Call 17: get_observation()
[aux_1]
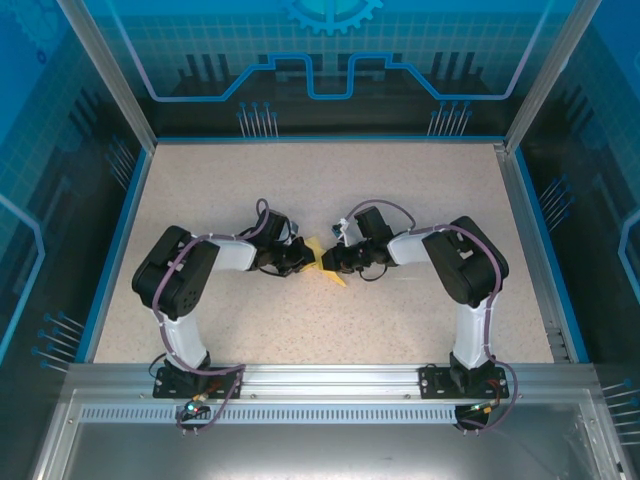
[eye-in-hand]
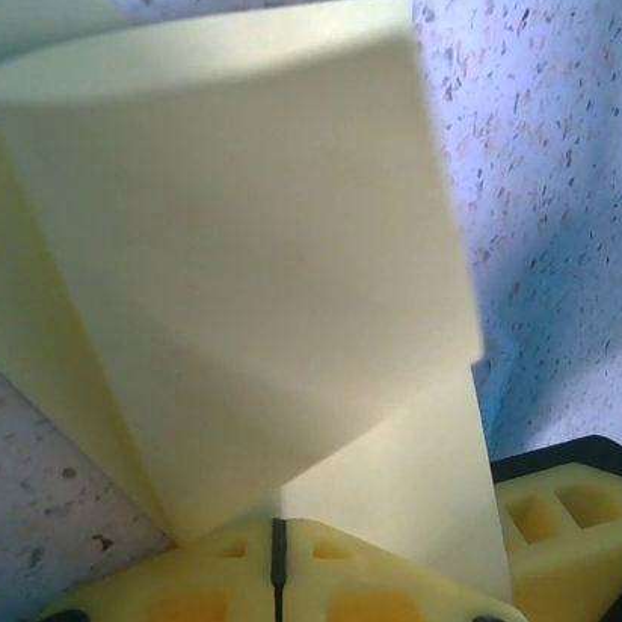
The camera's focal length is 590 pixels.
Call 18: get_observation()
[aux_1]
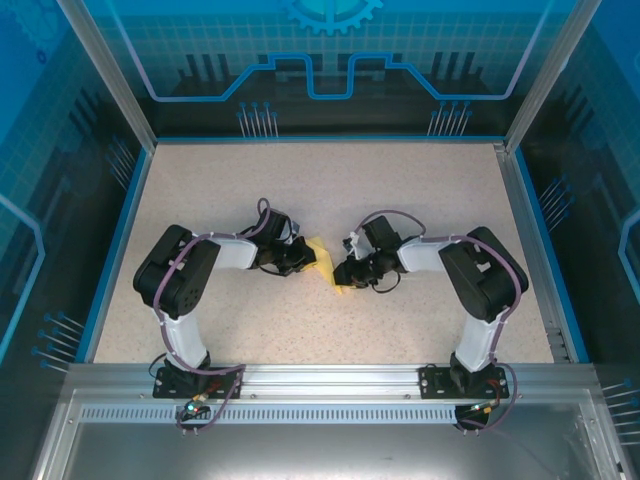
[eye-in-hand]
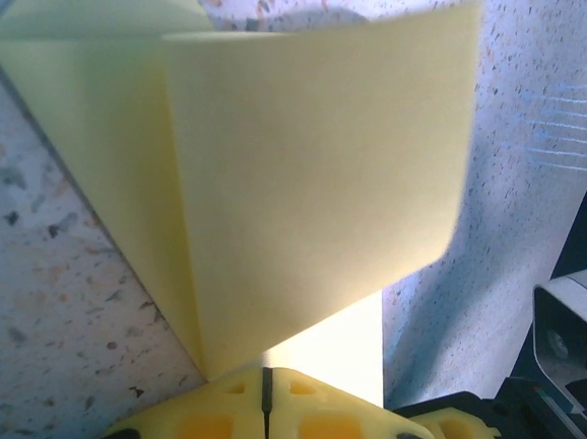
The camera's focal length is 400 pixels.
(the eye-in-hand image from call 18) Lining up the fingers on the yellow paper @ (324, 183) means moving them 1.1 centimeters right and 4.7 centimeters up.
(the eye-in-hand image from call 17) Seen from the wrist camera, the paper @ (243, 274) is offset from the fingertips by 0.4 centimeters left.
